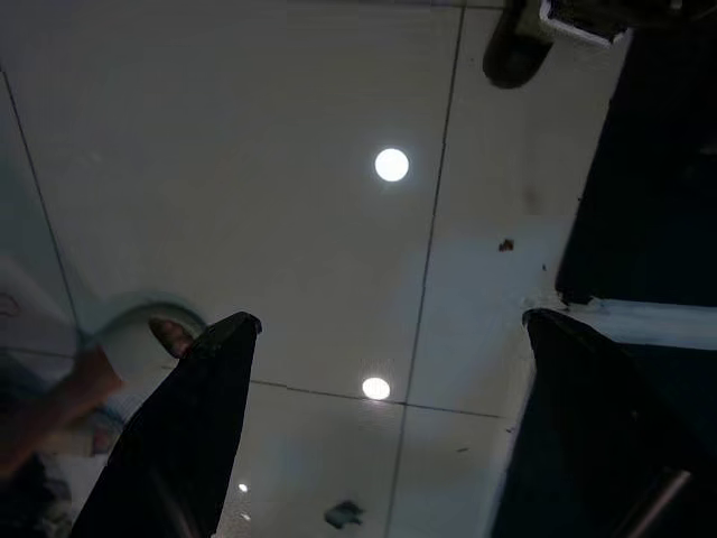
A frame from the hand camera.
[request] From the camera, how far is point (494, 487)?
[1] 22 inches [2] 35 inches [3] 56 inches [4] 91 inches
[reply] [2] 35 inches
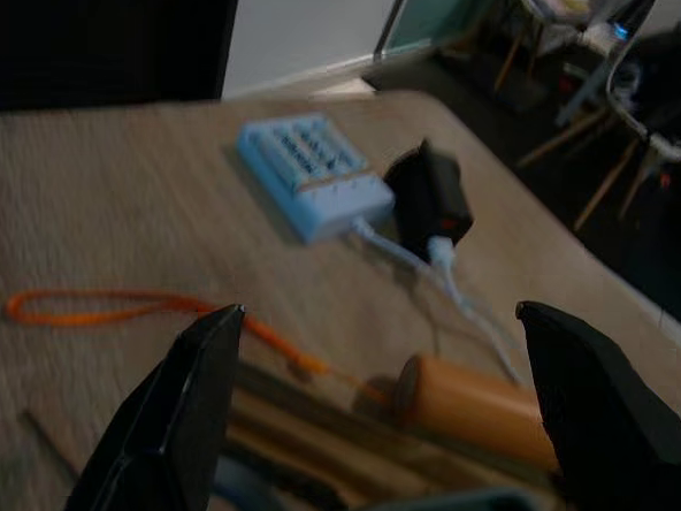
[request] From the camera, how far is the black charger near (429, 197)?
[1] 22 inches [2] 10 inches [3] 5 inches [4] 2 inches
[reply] [2] 10 inches
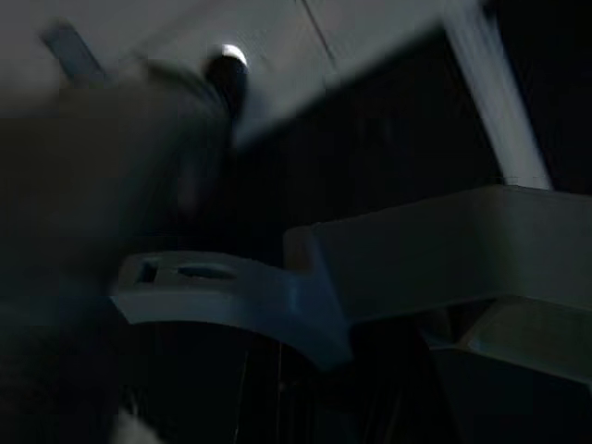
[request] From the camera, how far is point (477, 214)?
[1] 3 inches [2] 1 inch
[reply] [1] 3 inches
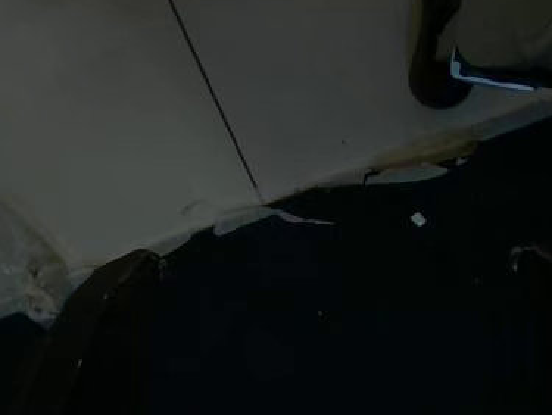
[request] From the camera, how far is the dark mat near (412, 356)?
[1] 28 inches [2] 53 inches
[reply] [1] 28 inches
